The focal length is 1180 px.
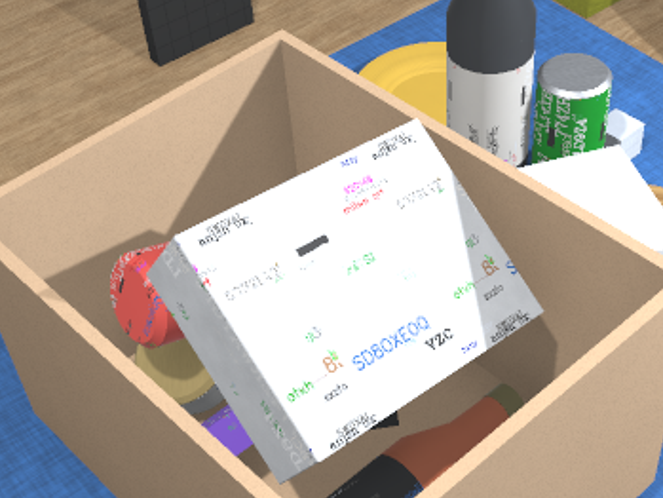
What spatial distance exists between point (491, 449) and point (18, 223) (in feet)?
1.30

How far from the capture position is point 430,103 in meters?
1.23

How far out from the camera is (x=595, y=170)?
3.433 feet

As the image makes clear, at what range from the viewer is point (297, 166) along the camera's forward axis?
1032mm

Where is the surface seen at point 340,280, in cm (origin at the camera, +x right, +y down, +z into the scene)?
(0.6, 2.0, 75.8)

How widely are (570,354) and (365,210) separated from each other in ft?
0.65

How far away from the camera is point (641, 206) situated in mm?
1009

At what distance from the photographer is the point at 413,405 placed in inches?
37.13

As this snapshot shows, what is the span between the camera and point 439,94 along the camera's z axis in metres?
1.24

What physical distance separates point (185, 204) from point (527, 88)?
31.7 cm

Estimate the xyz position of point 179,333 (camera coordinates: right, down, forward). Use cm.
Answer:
(-11.1, 6.2, 86.4)

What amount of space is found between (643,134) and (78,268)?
55.7 cm

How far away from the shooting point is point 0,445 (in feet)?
3.12

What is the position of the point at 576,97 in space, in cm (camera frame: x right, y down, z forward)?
(21.3, -13.1, 102.9)

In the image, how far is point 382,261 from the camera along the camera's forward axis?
0.78 m

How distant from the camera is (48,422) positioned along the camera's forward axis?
95.0cm
